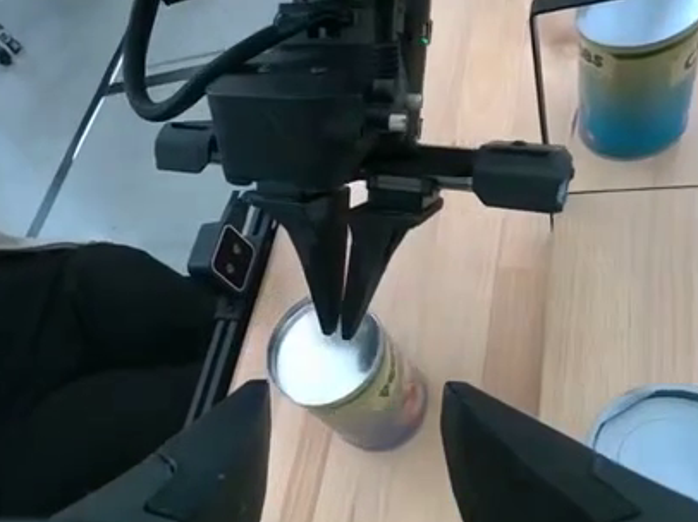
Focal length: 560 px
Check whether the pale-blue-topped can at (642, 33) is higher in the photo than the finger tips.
Yes.

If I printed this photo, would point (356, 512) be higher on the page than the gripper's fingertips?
No.

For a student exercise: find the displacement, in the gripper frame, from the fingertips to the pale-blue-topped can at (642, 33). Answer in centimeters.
Right 17.6 cm / up 8.9 cm / forward 24.6 cm.

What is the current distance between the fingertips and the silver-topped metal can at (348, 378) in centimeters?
~17.7 cm.

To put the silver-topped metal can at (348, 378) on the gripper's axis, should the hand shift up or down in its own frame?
Down.

